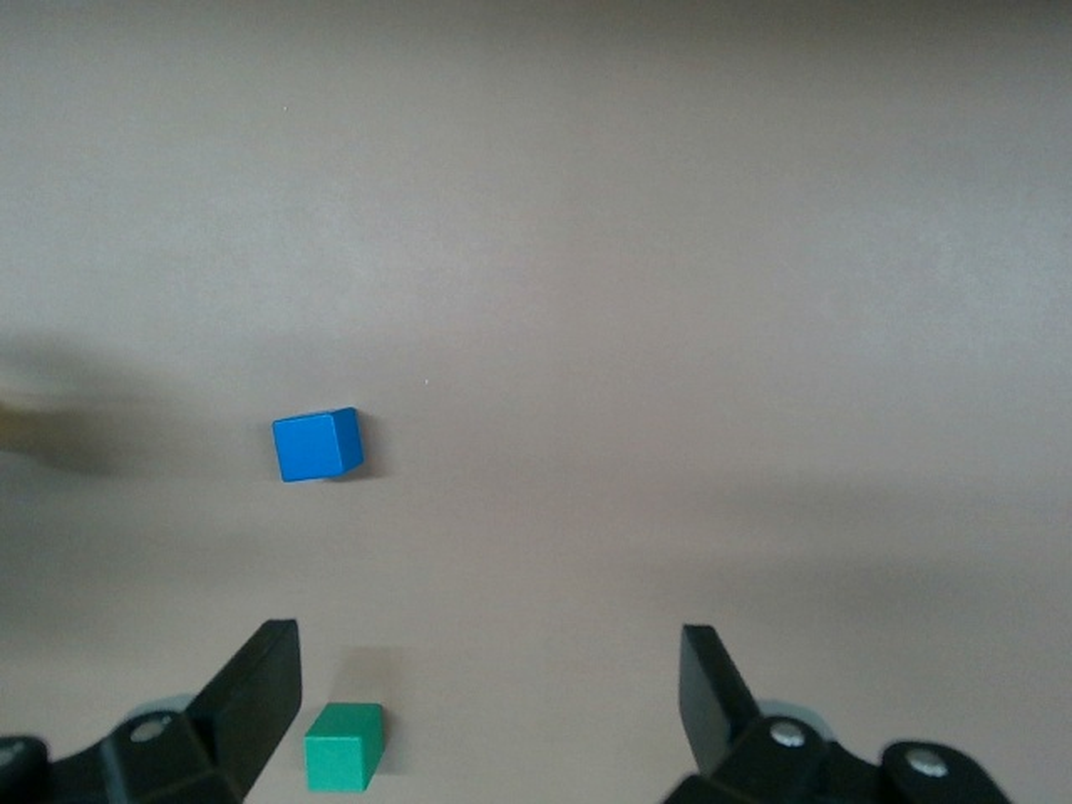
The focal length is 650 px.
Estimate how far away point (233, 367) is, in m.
0.545
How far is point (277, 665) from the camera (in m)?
0.137
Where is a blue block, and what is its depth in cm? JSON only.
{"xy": [319, 444], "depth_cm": 49.5}
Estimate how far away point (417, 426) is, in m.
0.541
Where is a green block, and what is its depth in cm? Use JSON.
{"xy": [344, 741], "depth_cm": 52.3}
